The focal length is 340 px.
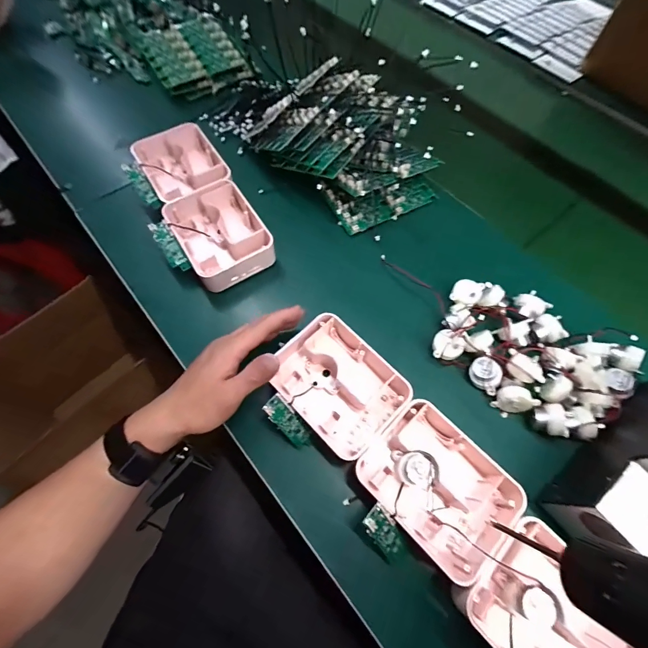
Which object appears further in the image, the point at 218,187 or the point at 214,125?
the point at 214,125

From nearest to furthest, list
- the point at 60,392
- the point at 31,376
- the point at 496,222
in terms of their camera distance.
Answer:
1. the point at 496,222
2. the point at 31,376
3. the point at 60,392

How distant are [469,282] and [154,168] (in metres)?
0.445

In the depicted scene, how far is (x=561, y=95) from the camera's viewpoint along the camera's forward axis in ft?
2.145

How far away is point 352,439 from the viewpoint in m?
0.350

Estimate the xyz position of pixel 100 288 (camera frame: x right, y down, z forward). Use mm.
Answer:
(-564, -90, 853)

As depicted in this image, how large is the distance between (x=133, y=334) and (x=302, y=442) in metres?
0.877

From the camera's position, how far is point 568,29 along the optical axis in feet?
2.325

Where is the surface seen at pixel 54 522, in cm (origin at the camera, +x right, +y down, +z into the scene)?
(-21.7, 16.0, 27.3)

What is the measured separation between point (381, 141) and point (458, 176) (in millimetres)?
145

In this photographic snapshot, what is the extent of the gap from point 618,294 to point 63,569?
0.674 m

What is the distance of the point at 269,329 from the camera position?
335 mm

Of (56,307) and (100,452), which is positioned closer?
(100,452)

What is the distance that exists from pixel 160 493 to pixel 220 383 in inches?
5.30

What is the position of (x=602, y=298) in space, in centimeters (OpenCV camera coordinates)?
(37.8, -3.4, 45.9)

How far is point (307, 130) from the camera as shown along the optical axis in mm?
439

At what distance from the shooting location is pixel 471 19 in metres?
0.715

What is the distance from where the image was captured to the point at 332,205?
1.561 ft

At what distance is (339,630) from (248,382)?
286 mm

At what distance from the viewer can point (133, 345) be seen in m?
1.045

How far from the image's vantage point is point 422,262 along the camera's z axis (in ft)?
1.673

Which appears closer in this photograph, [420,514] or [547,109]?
[420,514]

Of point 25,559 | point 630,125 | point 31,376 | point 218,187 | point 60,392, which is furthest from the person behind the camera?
point 60,392
